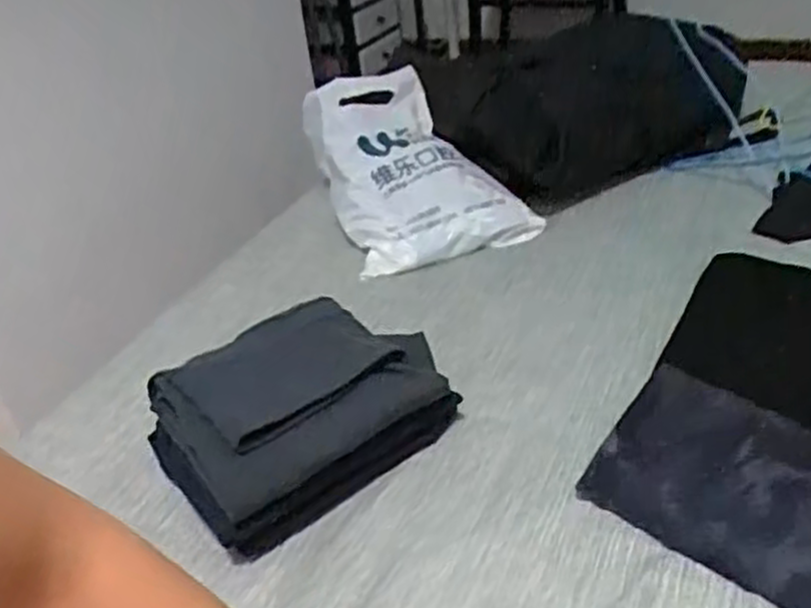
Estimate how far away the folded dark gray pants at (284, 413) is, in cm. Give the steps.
Edges: (179, 488), (420, 332)
Actual size: about 23.9 cm
Size in pixels = sqrt((420 - 179)^2 + (488 - 332)^2) = 287 px
Focal length: about 790 px
Depth = focal length * actual size / size in pixels = 790 * 23.9 / 287 = 65.8 cm
